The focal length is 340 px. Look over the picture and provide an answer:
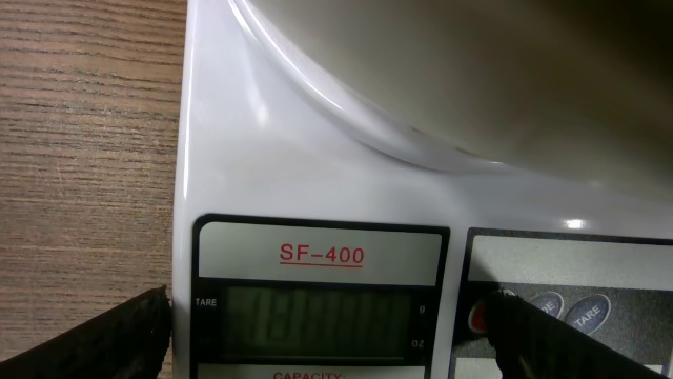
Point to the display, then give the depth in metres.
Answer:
(317,317), 0.093 metres

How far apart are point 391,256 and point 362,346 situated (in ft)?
0.089

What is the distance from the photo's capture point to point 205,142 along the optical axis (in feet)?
0.286

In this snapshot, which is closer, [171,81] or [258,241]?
[258,241]

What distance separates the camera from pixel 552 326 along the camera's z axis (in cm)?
7.7

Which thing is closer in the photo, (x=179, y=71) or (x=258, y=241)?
(x=258, y=241)

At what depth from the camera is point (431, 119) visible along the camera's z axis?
90mm

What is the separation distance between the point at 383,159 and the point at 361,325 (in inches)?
1.81

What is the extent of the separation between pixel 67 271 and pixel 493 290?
129 millimetres

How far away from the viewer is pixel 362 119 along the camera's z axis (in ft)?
0.282

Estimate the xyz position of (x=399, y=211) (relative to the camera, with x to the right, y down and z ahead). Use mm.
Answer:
(16, 5, 91)

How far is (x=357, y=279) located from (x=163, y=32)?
9.8 cm

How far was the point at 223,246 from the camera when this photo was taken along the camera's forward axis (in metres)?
0.088

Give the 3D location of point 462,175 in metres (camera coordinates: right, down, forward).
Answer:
(0.034, -0.004, 0.092)

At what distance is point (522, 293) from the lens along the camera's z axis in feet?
0.317

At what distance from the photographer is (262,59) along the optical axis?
3.45 inches

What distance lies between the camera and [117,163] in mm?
107
